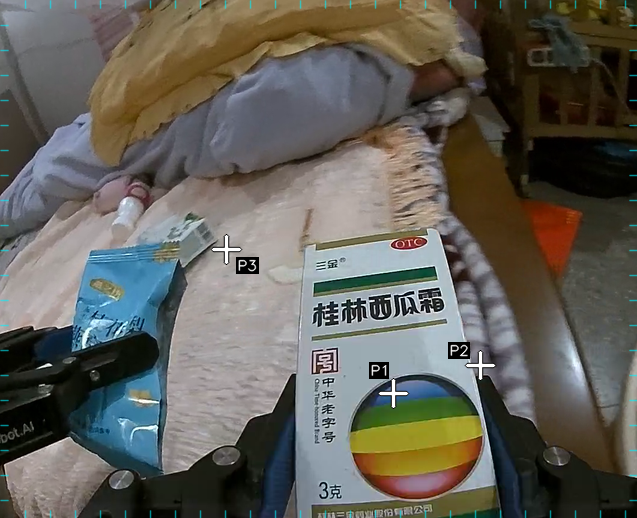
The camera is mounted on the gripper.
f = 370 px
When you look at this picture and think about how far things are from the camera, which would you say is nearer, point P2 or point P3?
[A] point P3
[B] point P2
[B] point P2
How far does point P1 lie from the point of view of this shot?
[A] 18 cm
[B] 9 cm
[B] 9 cm
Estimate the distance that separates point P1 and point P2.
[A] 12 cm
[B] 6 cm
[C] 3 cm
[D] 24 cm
[A] 12 cm
